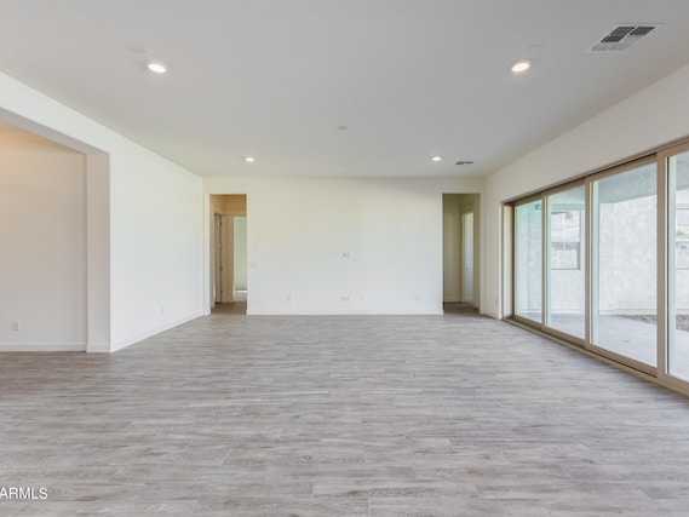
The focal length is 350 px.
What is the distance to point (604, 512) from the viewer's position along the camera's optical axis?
5.60ft

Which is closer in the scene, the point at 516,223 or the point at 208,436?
the point at 208,436

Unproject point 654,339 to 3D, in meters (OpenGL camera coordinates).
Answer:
(3.87, -1.01, -4.35)

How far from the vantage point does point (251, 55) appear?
2812 millimetres

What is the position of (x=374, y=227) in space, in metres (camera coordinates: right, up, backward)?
(0.66, 0.68, -7.62)

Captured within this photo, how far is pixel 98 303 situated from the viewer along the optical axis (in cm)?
463

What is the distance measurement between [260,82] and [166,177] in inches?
146

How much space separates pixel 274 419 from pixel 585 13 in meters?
3.58

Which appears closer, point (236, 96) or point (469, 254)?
point (236, 96)

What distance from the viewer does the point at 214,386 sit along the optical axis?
3.41 metres

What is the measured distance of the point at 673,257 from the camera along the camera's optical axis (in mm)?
3343

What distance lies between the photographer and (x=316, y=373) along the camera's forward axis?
3.77 m

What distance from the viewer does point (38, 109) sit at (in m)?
3.54

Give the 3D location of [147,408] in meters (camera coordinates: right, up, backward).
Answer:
(-1.63, -1.24, -2.91)

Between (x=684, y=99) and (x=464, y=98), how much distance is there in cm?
183

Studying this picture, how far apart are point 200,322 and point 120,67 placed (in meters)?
4.74

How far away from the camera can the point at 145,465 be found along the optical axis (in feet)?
6.92

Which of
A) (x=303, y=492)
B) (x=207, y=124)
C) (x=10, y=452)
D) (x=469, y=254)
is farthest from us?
(x=469, y=254)

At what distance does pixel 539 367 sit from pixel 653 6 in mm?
3315

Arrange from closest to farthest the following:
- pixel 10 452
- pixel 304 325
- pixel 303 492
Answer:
pixel 303 492 < pixel 10 452 < pixel 304 325

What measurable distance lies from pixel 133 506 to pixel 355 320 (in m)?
5.29

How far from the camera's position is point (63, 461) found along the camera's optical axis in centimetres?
215
